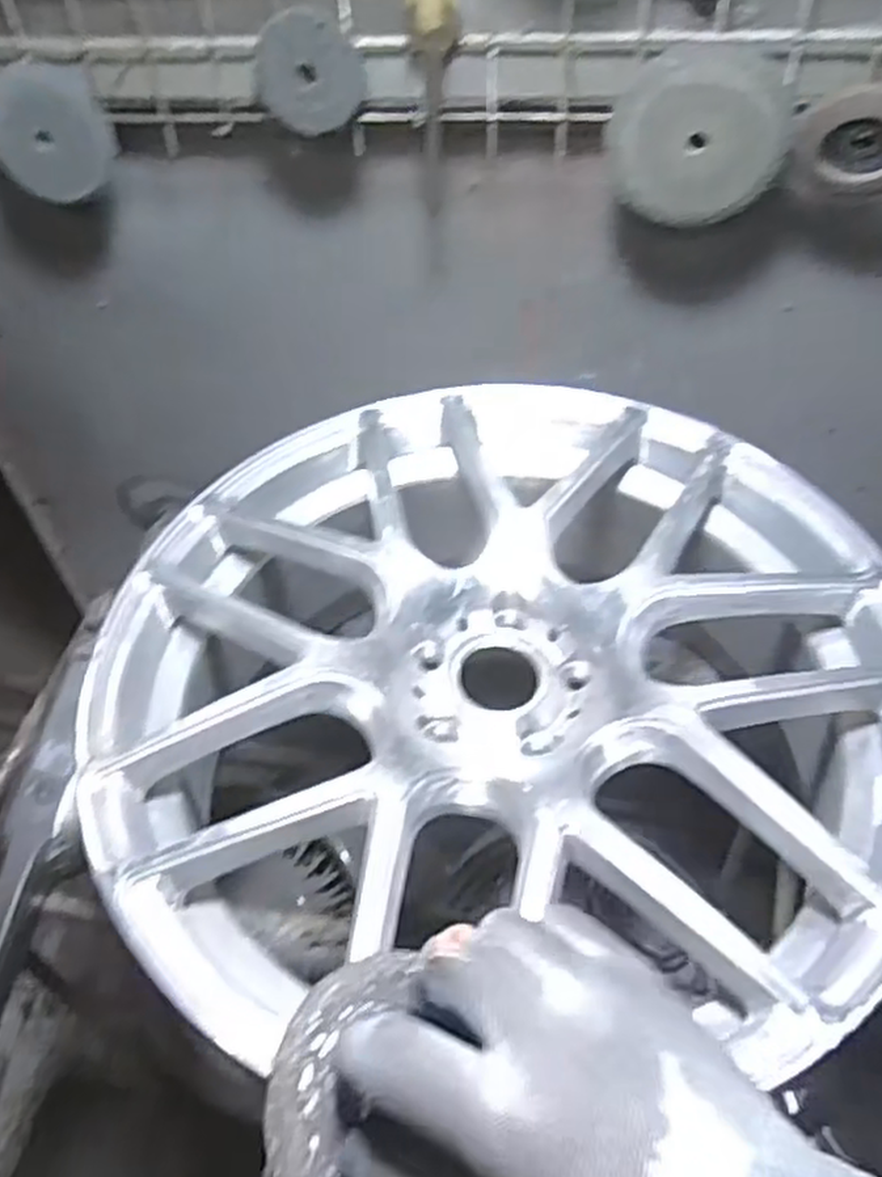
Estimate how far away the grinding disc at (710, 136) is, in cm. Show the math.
Edge pixels: (605, 133), (789, 133)
True span ~ 13.8 cm
Span in the image = 789 - 605 = 184 px
Focal length ~ 850 px
Depth = focal length * true span / span in the image = 850 * 13.8 / 184 = 63.8 cm
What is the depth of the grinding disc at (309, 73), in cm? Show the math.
Edge pixels: (308, 7), (308, 138)
True span ~ 10.0 cm
Span in the image = 138 - 7 = 131 px
Depth = focal length * true span / span in the image = 850 * 10.0 / 131 = 64.9 cm
